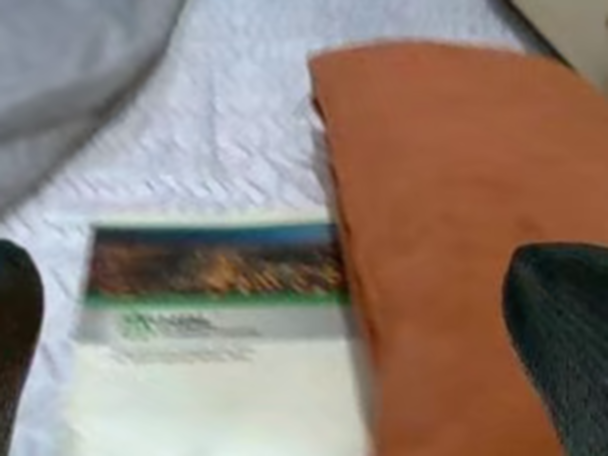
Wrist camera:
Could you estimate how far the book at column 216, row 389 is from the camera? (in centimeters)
Somewhere near 45.0 cm.
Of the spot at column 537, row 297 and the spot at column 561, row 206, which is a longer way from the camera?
It's the spot at column 561, row 206.
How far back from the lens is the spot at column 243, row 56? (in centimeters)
82.4 cm or so.
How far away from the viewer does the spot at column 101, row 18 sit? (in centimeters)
The camera is 83.8 cm from the spot at column 101, row 18.
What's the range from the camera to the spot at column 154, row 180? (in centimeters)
About 62.8 cm from the camera.
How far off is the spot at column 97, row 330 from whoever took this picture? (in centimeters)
That's 47.9 cm.
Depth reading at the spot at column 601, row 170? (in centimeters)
Looks like 47.0 cm.
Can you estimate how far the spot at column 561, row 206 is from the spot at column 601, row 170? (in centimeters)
It comes to 5.6 cm.
